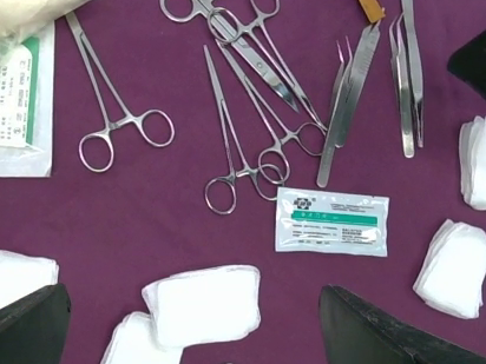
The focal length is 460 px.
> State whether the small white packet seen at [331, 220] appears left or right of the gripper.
right
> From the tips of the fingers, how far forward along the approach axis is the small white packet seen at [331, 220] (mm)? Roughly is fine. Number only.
158
